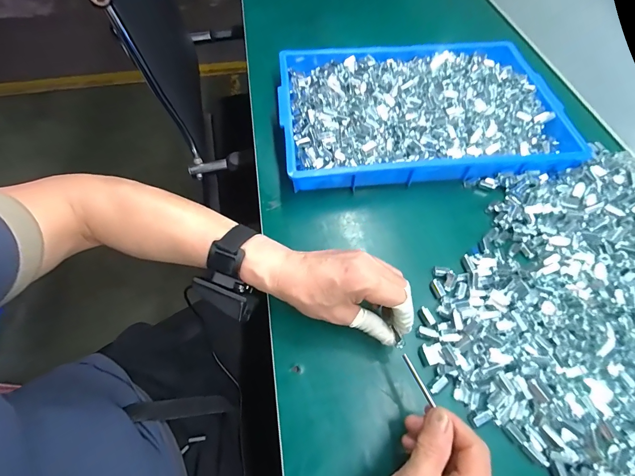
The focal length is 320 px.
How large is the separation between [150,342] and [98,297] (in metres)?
0.884

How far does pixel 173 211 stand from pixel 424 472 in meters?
0.314

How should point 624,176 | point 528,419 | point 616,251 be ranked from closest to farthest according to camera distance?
point 528,419 → point 616,251 → point 624,176

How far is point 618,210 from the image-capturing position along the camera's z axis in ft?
1.292

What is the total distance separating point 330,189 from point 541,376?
1.064 ft

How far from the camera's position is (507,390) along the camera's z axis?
316 mm

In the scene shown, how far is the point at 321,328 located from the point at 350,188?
20.5 cm

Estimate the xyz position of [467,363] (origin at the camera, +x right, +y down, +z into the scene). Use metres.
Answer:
(0.155, 0.129, 0.330)

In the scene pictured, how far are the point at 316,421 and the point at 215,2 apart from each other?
258.5 centimetres

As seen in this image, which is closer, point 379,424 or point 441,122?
point 379,424

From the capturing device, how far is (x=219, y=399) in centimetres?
44.9

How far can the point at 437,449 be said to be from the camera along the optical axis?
0.810 feet

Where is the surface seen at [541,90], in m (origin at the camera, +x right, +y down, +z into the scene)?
(0.369, -0.243, 0.524)

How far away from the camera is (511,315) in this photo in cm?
34.3

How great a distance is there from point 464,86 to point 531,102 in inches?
4.26

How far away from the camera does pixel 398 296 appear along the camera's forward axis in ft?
0.938

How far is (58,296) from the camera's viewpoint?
1130 millimetres

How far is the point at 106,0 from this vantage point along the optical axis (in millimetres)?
414

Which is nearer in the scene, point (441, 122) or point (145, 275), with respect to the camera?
point (441, 122)

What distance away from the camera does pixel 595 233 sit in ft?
1.278

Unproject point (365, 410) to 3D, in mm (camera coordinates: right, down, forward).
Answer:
(47, 172, 318)

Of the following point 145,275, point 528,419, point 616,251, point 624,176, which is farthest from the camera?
point 145,275

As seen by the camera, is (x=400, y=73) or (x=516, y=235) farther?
(x=400, y=73)
